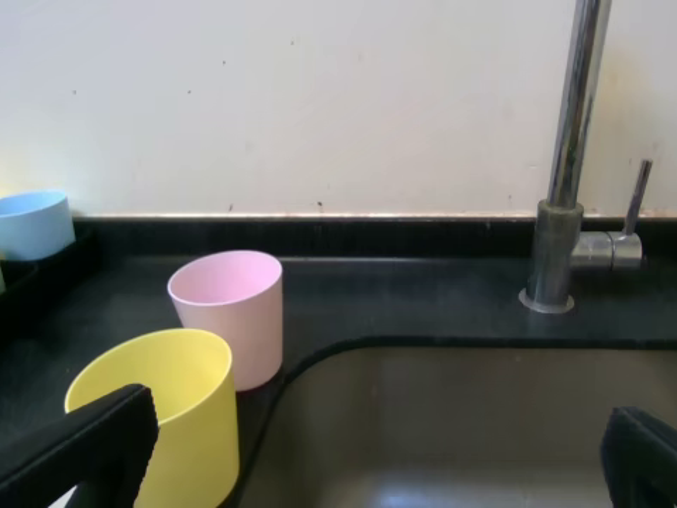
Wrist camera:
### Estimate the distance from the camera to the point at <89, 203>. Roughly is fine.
56 cm

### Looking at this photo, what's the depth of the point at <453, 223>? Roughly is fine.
49 cm

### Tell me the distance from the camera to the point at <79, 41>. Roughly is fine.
49 cm

